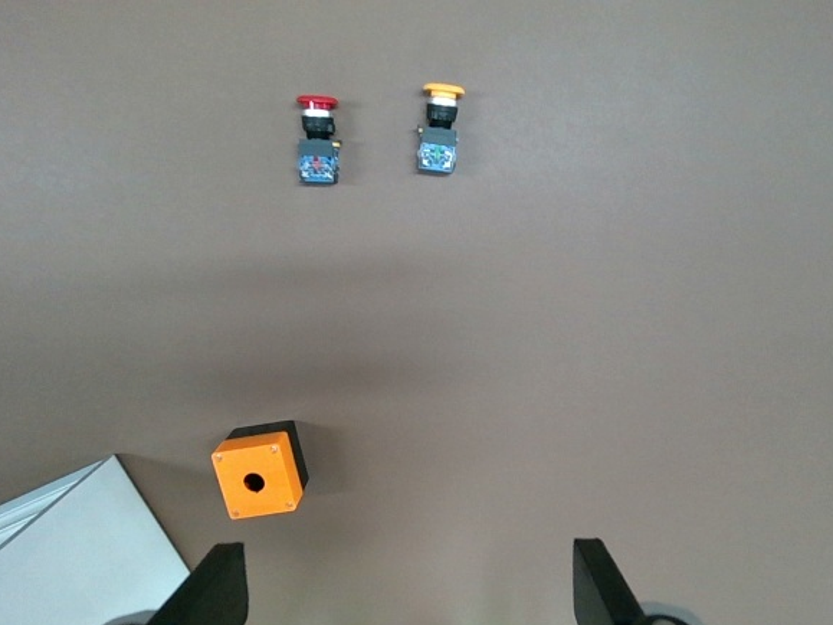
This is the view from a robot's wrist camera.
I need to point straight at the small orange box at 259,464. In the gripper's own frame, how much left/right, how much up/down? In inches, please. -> Left 6.9 inches; down 4.1 inches.
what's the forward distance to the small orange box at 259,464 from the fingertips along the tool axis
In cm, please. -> Around 39.4 centimetres.
